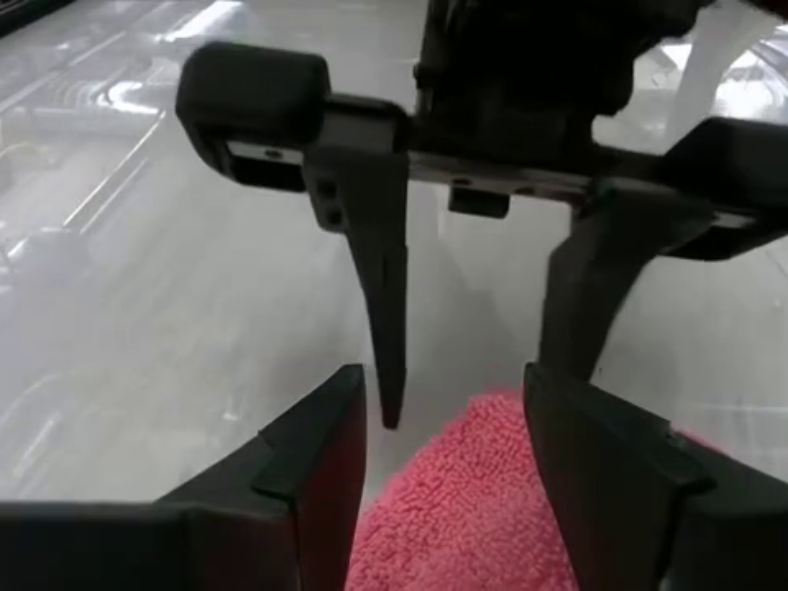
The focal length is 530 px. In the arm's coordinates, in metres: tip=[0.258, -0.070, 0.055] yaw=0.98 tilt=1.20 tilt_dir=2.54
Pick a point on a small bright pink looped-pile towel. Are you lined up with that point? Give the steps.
Small bright pink looped-pile towel: at (457, 532)
Spot straight below the gripper: (422, 528)
Gap right in the image ~ 0.010 m
Gap up in the image ~ -0.002 m
Image right, in the arm's axes = (cos(yaw), sin(yaw)) = (cos(0.98), sin(0.98)) = (0.557, 0.830)
Image up, in the arm's axes = (-sin(yaw), cos(yaw)) = (-0.830, 0.557)
Move = gap right * image right + gap up * image up = 0.010 * (0.557, 0.830) + (-0.002) * (-0.830, 0.557) = (0.007, 0.007) m
Target = tip + move = (0.258, -0.070) + (0.007, 0.007) = (0.265, -0.063) m
Distance to move = sqrt(0.007**2 + 0.007**2) = 0.010 m
Lined up (within 0.02 m)? 0.010 < 0.02, so yes
